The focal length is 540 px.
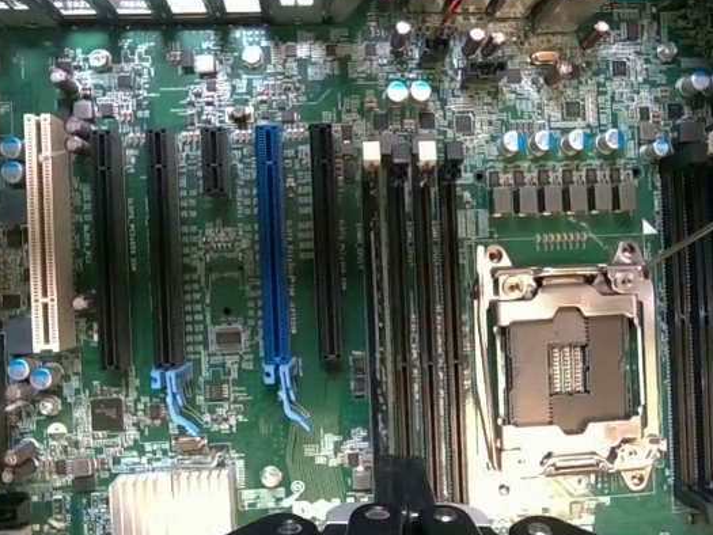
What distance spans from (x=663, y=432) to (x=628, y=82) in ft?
0.482

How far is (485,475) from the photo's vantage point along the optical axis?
0.214 metres

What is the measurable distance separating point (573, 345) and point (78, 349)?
0.645ft

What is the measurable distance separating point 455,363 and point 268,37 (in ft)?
0.490

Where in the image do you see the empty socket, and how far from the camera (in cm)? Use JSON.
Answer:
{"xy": [568, 365], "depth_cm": 21.7}

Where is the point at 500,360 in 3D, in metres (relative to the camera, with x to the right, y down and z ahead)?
(0.058, 0.037, 0.213)

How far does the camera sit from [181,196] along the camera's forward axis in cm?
20.9

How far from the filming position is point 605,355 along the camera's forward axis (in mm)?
217

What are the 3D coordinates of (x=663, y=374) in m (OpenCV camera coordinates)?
(0.128, 0.045, 0.221)

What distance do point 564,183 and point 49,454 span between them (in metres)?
0.230

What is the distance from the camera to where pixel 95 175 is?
198 mm

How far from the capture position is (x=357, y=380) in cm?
21.2

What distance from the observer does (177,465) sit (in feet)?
0.679

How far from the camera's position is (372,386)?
21.2 centimetres

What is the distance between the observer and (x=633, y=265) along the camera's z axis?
0.709ft
